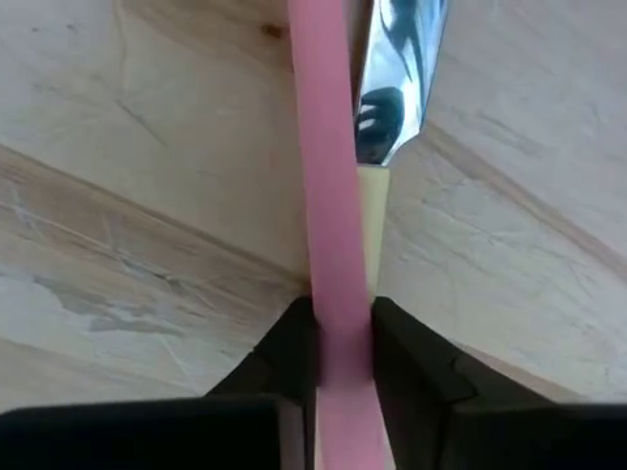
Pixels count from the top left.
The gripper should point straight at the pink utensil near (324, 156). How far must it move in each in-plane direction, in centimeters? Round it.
Adjust 1 cm to the left and 4 cm up.

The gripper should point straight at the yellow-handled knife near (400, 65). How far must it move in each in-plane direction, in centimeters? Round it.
Adjust 1 cm to the right and 6 cm up.

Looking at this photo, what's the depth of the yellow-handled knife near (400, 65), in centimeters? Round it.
Somewhere near 9 cm.

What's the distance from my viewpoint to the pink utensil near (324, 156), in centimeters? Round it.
Depth: 9 cm.

